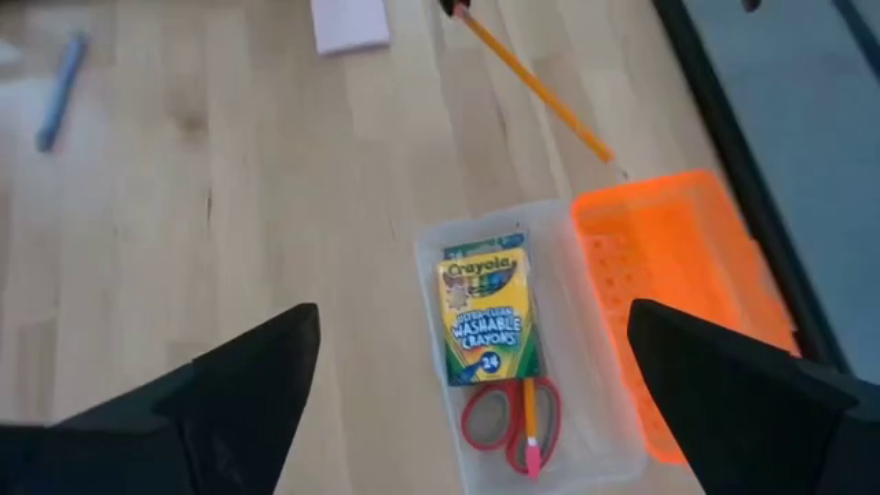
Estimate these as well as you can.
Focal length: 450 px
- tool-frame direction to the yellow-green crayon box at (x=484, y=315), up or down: down
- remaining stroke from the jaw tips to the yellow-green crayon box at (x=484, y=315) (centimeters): 20.5
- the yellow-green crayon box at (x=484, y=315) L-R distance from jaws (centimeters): right by 2.6
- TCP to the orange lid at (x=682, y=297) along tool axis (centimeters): 24.6
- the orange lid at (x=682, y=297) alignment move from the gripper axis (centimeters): right by 20.0, down by 11.9
